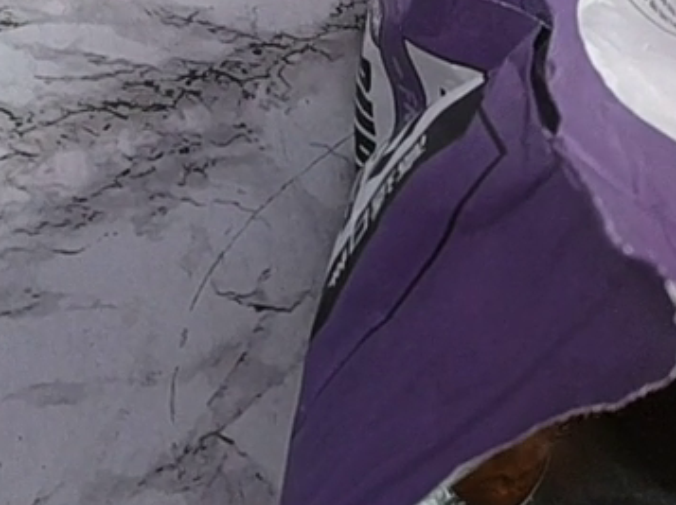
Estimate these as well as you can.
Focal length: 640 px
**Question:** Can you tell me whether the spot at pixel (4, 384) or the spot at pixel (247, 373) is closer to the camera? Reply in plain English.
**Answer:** Between the spot at pixel (247, 373) and the spot at pixel (4, 384), the nearer to the camera turns out to be the spot at pixel (4, 384).

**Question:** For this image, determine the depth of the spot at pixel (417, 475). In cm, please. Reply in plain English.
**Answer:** The spot at pixel (417, 475) lies at roughly 6.8 centimetres from the camera.

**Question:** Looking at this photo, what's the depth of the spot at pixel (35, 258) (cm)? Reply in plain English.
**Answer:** The spot at pixel (35, 258) sits 14.3 centimetres from the camera.

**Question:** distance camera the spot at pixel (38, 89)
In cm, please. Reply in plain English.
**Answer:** Measured from the camera, the spot at pixel (38, 89) is 15.0 centimetres away.

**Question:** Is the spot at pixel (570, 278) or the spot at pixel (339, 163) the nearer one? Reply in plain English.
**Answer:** Out of the spot at pixel (570, 278) and the spot at pixel (339, 163), closest to the camera is the spot at pixel (570, 278).

